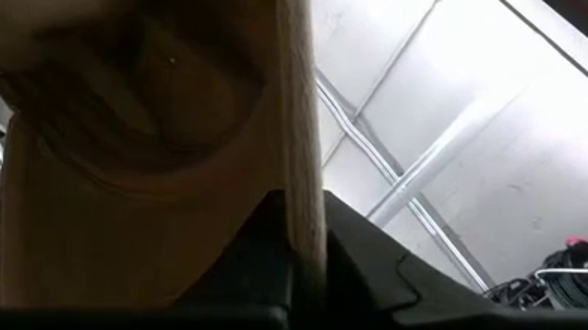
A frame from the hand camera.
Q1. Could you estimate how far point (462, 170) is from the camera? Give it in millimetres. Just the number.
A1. 2363

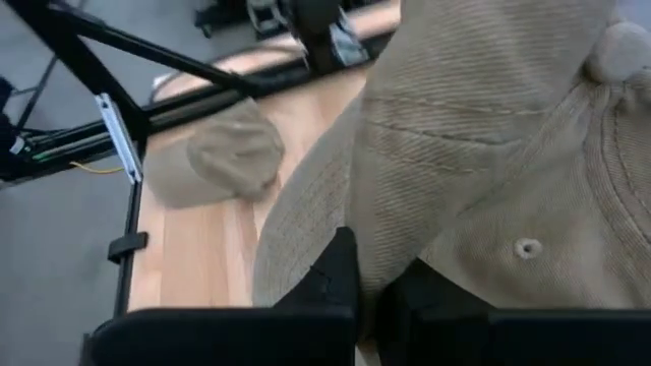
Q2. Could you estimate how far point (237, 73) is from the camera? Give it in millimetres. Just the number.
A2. 581

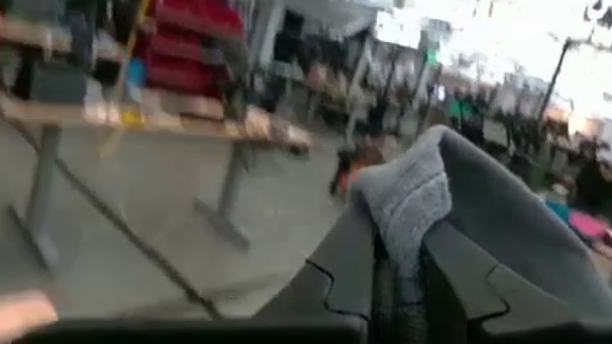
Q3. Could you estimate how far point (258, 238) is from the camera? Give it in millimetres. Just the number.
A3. 3282

